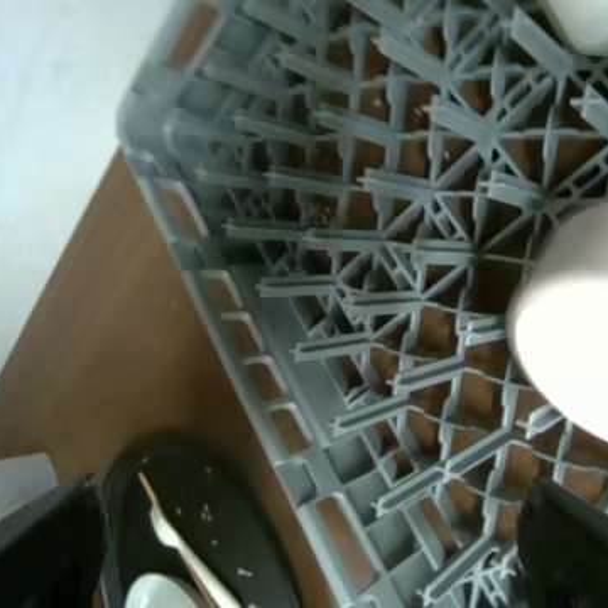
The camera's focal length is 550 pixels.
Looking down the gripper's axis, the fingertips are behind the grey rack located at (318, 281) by 326 mm.
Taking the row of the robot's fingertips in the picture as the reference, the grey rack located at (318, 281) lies above it.
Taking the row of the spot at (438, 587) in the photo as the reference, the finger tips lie above it.
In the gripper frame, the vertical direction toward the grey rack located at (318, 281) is down.
